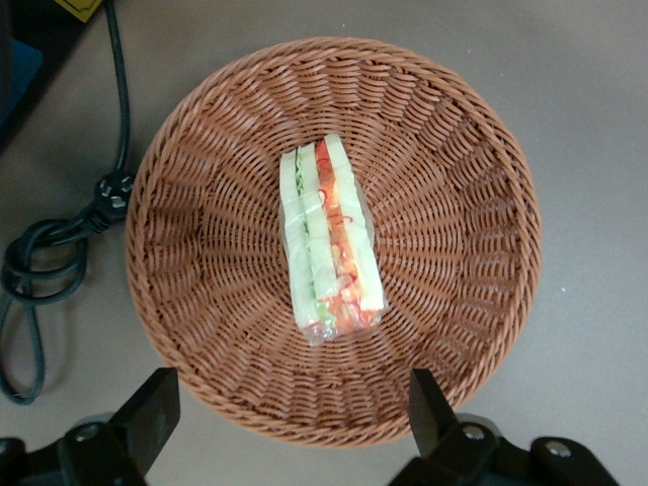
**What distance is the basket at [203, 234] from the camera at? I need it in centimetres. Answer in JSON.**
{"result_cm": 32.1}

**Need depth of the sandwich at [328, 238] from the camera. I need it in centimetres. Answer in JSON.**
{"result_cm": 22.9}

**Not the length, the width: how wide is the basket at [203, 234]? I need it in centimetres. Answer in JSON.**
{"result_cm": 29.0}

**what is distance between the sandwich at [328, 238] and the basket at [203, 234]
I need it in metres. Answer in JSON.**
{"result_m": 0.138}

